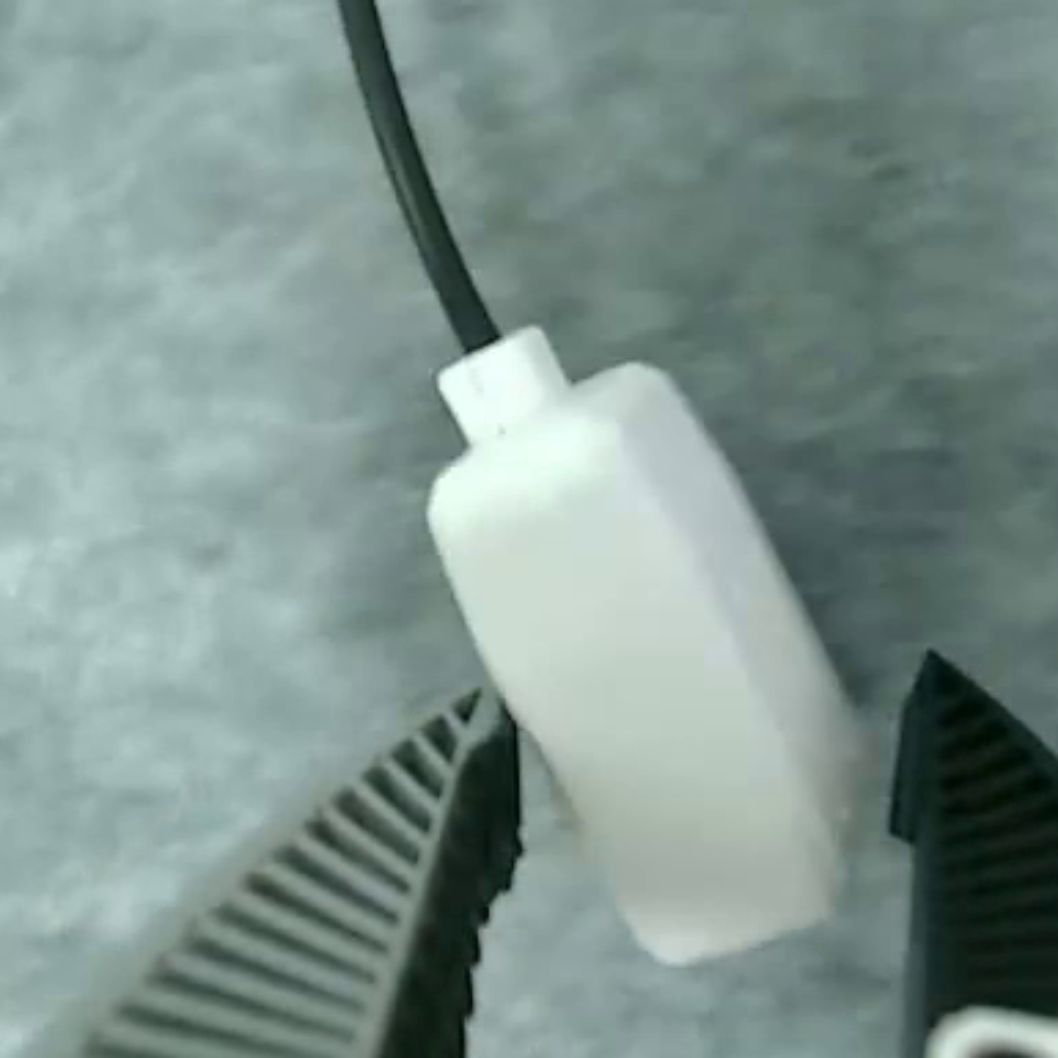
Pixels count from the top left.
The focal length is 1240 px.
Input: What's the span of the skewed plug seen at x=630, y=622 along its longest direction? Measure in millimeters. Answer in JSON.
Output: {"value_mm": 60}
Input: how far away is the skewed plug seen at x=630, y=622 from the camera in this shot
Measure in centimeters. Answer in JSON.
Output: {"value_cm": 10.9}
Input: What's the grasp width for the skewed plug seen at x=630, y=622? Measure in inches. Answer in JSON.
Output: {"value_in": 1.1}
